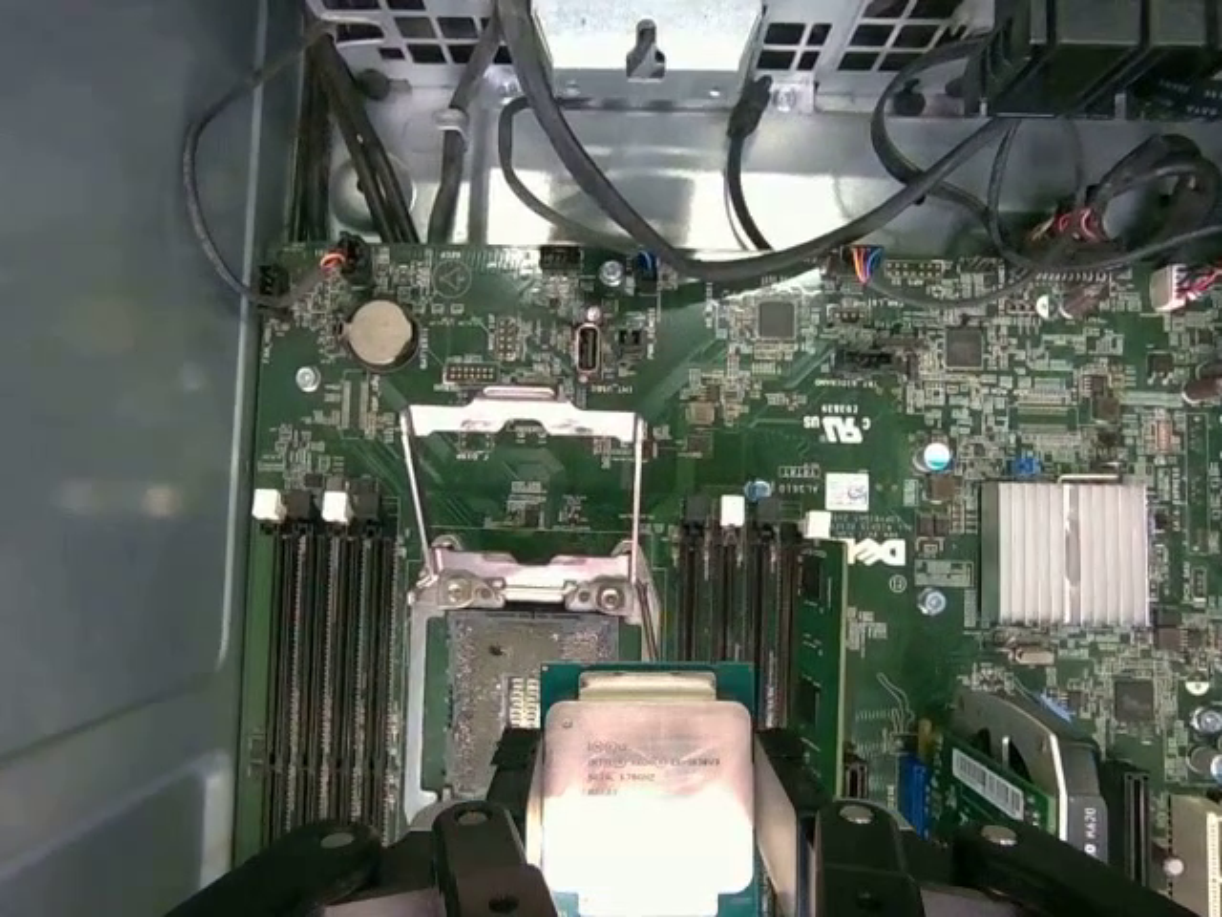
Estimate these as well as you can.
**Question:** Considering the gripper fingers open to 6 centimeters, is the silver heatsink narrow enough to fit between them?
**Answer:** Yes

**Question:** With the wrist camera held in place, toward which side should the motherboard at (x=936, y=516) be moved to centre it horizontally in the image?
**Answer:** Left

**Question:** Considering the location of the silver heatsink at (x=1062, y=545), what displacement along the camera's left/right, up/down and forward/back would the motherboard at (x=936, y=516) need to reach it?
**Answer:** 3.1 centimeters right / 0.8 centimeters down / 1.3 centimeters back

